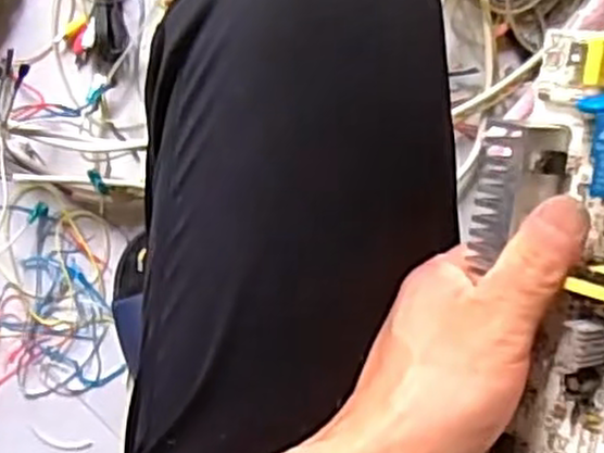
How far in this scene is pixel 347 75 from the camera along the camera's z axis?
1.092 ft

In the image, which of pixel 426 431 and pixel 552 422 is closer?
pixel 426 431

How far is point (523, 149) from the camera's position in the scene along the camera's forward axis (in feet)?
1.074

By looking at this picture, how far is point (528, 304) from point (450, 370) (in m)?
0.040

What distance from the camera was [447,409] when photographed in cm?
31.1

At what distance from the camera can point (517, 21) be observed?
26.55 inches

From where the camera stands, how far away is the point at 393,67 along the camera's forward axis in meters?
0.341

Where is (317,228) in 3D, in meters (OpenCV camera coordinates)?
(0.006, 0.001, 0.333)

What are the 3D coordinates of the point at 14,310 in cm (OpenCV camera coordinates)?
(-26.1, 7.7, 70.9)

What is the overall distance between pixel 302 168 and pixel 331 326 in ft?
0.216

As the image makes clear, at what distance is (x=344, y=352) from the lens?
340 millimetres

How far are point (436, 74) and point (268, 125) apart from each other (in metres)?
0.091

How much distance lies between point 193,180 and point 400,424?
12.5 centimetres

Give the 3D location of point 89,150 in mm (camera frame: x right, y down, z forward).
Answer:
(-181, -65, 669)

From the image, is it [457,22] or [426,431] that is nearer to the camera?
[426,431]

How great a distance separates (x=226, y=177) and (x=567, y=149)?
0.455 feet

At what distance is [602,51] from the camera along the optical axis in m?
0.318

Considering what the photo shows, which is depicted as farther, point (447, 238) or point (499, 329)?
point (447, 238)

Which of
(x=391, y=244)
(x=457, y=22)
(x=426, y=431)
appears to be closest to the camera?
(x=426, y=431)

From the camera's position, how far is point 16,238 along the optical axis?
697 millimetres

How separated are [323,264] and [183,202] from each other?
6.4 centimetres

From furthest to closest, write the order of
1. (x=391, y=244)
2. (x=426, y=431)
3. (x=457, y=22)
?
(x=457, y=22) → (x=391, y=244) → (x=426, y=431)

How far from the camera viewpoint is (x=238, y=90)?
329 mm
